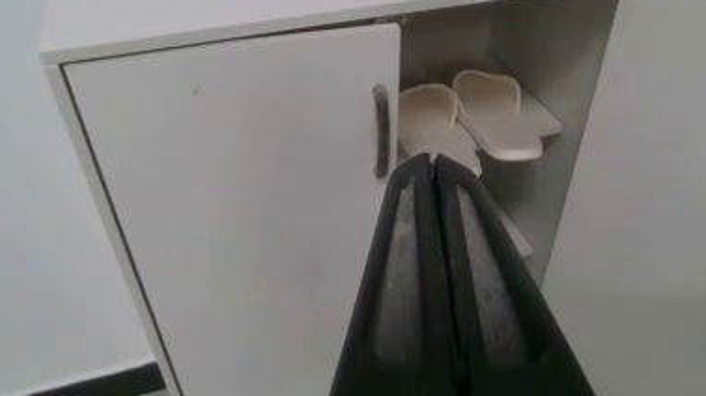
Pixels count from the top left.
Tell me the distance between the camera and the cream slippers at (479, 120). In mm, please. ~691 millimeters.
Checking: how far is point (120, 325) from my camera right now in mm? ~982 millimeters.
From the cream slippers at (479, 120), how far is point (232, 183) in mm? ~312 millimeters.
